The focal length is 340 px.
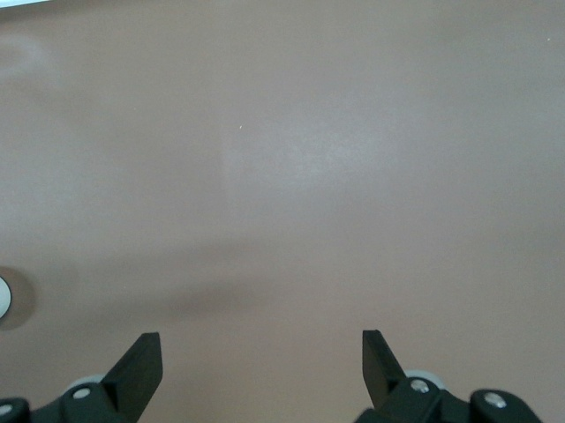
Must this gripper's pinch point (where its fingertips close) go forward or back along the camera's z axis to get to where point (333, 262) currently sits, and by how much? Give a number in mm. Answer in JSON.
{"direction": "forward", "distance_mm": 497}

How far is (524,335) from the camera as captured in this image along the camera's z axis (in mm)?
690

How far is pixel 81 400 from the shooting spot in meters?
0.100

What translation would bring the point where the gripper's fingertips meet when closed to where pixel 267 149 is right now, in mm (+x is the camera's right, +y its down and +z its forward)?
(-21, -179, 478)

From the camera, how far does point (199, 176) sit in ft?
2.104

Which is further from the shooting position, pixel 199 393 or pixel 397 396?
pixel 199 393

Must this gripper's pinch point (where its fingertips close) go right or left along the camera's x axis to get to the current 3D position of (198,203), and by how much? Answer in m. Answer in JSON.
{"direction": "left", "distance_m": 0.152}

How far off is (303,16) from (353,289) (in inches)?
20.68

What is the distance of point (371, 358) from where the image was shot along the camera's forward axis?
13.3cm

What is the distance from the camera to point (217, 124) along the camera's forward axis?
2.084ft

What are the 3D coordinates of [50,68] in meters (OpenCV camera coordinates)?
(-0.426, -0.264, 0.616)

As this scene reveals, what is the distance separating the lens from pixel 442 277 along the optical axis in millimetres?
673

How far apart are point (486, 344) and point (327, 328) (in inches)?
12.94

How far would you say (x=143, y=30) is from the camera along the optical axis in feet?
2.026

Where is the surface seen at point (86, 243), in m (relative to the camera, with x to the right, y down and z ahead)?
(-0.377, 0.058, 0.643)

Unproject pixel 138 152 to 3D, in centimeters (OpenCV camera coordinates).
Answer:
(-27.3, -11.4, 63.4)

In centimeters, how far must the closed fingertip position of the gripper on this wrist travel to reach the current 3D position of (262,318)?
52.3

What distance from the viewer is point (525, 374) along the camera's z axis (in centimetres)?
69.6

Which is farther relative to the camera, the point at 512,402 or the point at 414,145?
the point at 414,145

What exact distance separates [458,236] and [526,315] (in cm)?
22.1

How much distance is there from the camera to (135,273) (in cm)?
65.0

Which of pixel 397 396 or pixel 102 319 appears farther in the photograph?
pixel 102 319

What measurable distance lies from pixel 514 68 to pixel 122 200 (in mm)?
787

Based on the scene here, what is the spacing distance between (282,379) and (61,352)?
17.03 inches

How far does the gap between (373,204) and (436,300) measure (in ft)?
0.762
